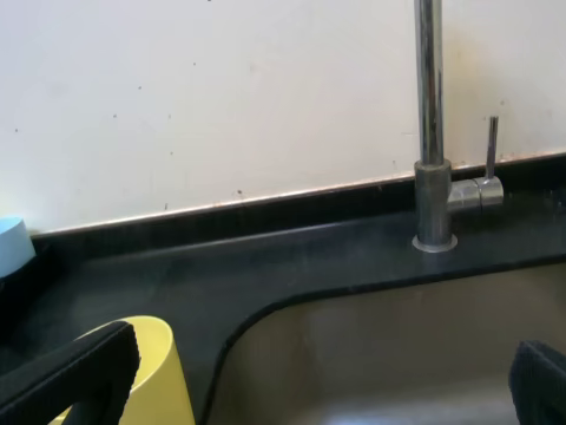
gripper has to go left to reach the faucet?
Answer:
no
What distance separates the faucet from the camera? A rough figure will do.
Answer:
404 mm
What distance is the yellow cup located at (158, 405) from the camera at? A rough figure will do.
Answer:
209 mm
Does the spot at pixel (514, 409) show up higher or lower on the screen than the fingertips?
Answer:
lower
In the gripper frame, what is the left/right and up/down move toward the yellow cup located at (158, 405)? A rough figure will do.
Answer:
91 mm left, 113 mm down
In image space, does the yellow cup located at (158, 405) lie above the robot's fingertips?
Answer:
no
